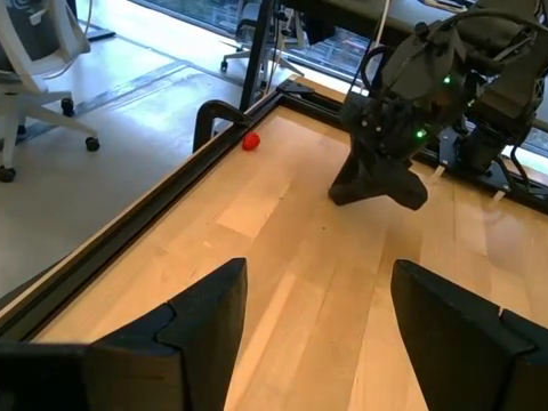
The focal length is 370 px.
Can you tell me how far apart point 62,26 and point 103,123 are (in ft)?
1.97

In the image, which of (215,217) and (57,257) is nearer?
(215,217)

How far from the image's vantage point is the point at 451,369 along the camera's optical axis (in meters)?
0.07

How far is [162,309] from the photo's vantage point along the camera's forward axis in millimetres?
72

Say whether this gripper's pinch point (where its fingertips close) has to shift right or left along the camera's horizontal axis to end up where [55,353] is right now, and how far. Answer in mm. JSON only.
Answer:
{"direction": "left", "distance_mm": 33}

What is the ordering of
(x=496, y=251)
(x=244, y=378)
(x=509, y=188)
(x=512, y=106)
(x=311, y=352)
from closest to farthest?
(x=244, y=378) → (x=311, y=352) → (x=496, y=251) → (x=512, y=106) → (x=509, y=188)

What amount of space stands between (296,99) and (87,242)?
0.47 meters

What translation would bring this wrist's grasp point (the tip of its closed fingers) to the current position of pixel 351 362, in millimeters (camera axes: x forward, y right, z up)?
(217, 56, -120)

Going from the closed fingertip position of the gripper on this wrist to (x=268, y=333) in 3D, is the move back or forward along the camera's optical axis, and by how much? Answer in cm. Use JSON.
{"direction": "forward", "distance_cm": 22.0}

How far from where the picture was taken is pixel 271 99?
0.67 meters

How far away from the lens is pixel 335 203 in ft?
1.64

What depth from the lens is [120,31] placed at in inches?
122.87

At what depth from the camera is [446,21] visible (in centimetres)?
36.2

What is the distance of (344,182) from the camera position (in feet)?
1.61

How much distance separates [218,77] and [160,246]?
8.824 ft

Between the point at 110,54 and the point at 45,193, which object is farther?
the point at 110,54

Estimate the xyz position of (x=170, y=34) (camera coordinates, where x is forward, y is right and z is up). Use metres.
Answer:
(3.299, -0.917, 1.517)

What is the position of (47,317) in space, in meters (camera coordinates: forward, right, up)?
(0.289, -0.177, -0.088)

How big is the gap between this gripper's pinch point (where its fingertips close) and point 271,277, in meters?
0.28

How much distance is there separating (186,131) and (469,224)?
6.111 ft

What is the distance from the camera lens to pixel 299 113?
68.4 cm

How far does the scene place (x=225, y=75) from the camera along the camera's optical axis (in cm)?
288.9

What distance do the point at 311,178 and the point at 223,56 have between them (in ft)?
9.68

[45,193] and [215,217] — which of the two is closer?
[215,217]

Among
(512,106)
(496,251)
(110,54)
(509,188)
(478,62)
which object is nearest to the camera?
(478,62)

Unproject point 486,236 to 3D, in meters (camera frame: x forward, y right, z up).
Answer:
(0.525, 0.309, -0.045)

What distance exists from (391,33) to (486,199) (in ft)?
1.54
